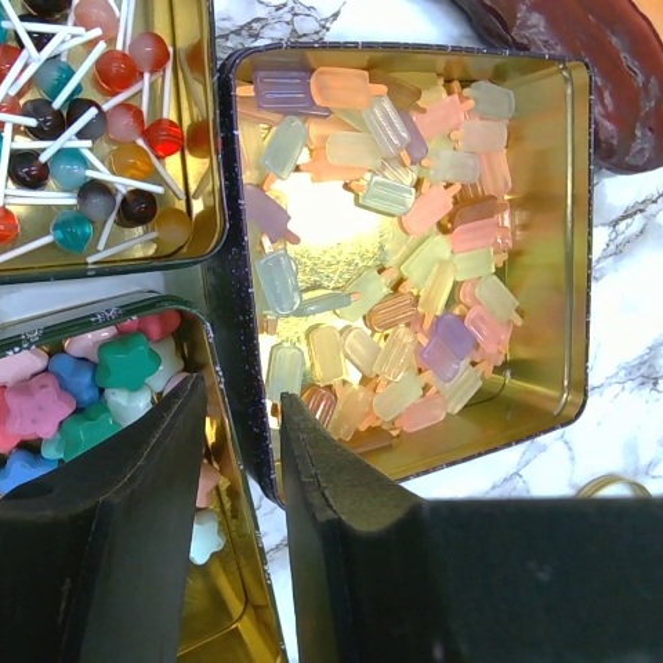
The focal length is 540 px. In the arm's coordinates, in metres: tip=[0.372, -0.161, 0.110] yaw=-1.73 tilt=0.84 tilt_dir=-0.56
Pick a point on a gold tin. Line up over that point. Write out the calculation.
Gold tin: pixel (231, 620)
Spot straight below the gripper: (170, 366)
Gap right in the image ≈ 0.032 m
Gap up in the image ≈ -0.128 m
Image right, in the arm's axes = (cos(yaw), sin(yaw)) = (cos(-1.73), sin(-1.73)) = (-0.159, -0.987)
Image up, in the arm's axes = (-sin(yaw), cos(yaw)) = (0.987, -0.159)
Move = gap right * image right + gap up * image up = 0.032 * (-0.159, -0.987) + (-0.128) * (0.987, -0.159) = (-0.131, -0.011) m
New position = tip + move = (0.372, -0.161) + (-0.131, -0.011) = (0.241, -0.172) m
Length of the move = sqrt((-0.131)^2 + (-0.011)^2) = 0.131 m
Lined up already (within 0.02 m)? 0.131 >= 0.02, so no
